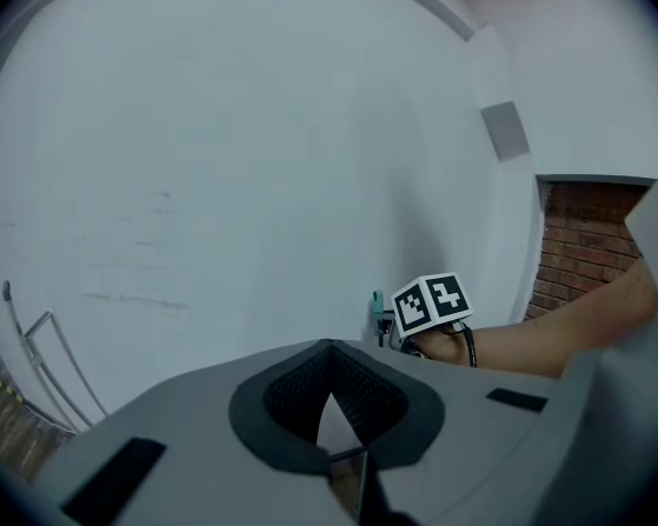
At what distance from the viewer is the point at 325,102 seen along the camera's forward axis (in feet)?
0.89

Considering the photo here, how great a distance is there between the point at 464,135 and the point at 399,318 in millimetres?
617

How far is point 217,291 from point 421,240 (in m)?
0.48

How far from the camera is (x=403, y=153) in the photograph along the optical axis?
0.35 m

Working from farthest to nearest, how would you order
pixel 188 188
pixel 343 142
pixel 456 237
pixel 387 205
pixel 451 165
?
1. pixel 456 237
2. pixel 451 165
3. pixel 387 205
4. pixel 343 142
5. pixel 188 188

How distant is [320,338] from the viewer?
392 millimetres

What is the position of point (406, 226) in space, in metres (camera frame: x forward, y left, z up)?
(0.401, -0.187, 0.087)

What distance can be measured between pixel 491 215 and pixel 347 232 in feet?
2.08

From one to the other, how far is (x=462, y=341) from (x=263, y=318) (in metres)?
0.34

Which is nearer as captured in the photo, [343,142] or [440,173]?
[343,142]

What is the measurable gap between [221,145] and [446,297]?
41.5 cm

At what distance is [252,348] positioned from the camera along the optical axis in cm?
34.5

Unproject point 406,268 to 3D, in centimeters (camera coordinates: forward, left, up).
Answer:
(43.1, -19.7, -1.6)

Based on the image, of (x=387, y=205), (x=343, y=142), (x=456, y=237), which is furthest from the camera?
(x=456, y=237)

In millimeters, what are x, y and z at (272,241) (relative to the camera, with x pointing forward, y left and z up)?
(309, 102, 38)

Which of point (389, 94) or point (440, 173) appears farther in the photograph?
point (440, 173)

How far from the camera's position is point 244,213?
281 millimetres

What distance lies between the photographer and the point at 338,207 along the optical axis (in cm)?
33.5

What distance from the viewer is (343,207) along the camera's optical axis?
1.108 feet

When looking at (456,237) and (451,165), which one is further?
(456,237)

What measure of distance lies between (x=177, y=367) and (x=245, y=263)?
0.31 metres

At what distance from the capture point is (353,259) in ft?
1.22

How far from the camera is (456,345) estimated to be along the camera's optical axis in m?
0.20
